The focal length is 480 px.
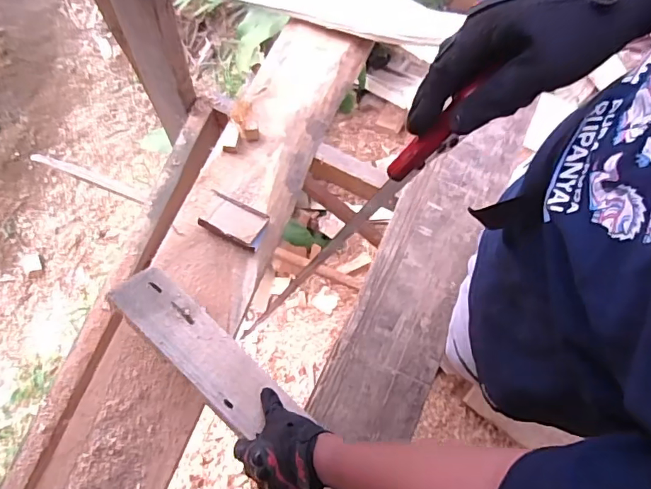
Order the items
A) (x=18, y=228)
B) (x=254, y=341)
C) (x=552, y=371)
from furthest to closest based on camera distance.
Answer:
(x=18, y=228) > (x=254, y=341) > (x=552, y=371)

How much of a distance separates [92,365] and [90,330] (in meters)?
0.055

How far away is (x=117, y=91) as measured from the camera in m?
2.335

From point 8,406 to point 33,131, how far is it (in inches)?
48.13

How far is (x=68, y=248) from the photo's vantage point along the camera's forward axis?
2074 millimetres

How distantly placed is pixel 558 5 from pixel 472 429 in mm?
1182

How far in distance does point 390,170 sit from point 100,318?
0.561 metres

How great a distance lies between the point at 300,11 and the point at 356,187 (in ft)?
1.096

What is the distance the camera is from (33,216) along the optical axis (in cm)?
210.1

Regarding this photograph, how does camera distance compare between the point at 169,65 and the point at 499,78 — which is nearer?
the point at 499,78

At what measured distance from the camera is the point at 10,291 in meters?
1.997

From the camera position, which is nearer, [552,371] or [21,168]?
[552,371]

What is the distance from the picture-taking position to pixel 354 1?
877 mm

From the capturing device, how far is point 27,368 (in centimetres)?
187.6

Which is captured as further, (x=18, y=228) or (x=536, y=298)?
(x=18, y=228)

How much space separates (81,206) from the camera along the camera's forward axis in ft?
6.916

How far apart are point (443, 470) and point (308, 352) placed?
104.4 centimetres

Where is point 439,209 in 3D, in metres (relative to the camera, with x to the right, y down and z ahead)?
(0.184, -0.055, 0.784)

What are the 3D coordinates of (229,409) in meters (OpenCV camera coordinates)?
(-0.129, 0.222, 0.632)

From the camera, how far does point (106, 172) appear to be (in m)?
2.186

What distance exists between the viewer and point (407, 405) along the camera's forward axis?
701mm

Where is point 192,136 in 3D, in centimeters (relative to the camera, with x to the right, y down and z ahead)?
(-23.5, -18.9, 85.5)

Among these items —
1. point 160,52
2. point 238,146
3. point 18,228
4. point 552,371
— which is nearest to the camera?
point 552,371
